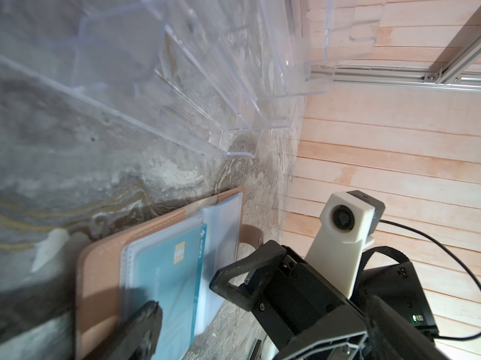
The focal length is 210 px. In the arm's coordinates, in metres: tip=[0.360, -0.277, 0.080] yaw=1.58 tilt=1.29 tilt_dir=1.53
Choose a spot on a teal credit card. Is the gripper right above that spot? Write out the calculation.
Teal credit card: at (167, 264)
Where the gripper would land: (164, 278)
Error right in the image ≈ 0.005 m
Error up in the image ≈ 0.004 m
Image right, in the arm's axes = (cos(yaw), sin(yaw)) = (cos(1.58), sin(1.58)) = (-0.009, 1.000)
Image up, in the arm's axes = (-sin(yaw), cos(yaw)) = (-1.000, -0.009)
Move = error right × image right + error up × image up = 0.005 × (-0.009, 1.000) + 0.004 × (-1.000, -0.009) = (-0.004, 0.005) m
New position = tip + move = (0.360, -0.277) + (-0.004, 0.005) = (0.356, -0.272) m
Length of the move = √((-0.004)² + 0.005²) = 0.006 m
Lined up (within 0.02 m)? 0.006 < 0.02, so yes
